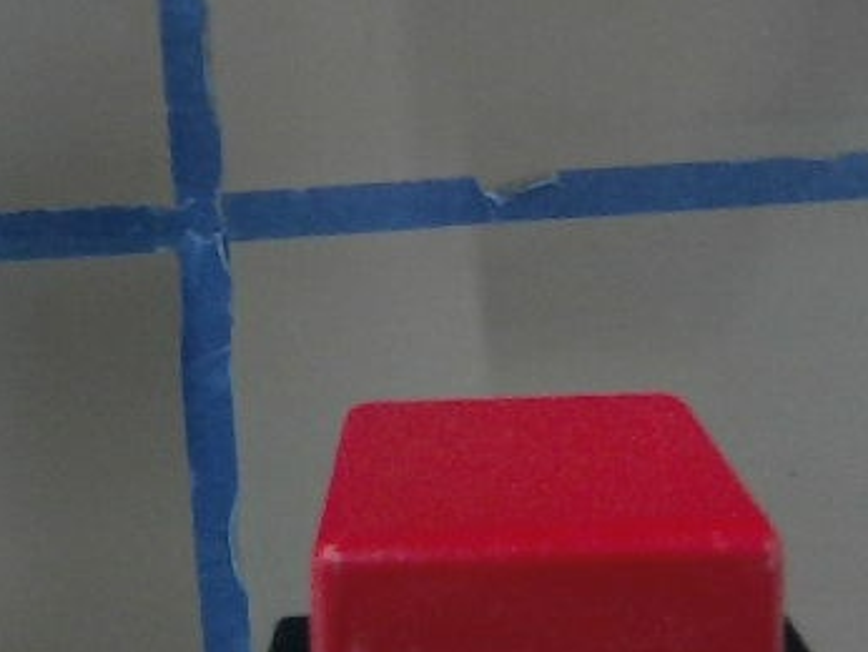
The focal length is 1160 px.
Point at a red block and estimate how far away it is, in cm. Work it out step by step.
Location: (545, 625)
Edge pixels: (312, 626), (781, 626)
Size in the image = 781 - 312 = 469 px
Actual size ≈ 4.9 cm
Distance from the camera = focal length · actual size / size in the image = 1160 · 4.9 / 469 = 12.1 cm
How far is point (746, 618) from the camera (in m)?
0.12
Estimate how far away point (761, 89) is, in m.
0.23
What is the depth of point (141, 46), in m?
0.22
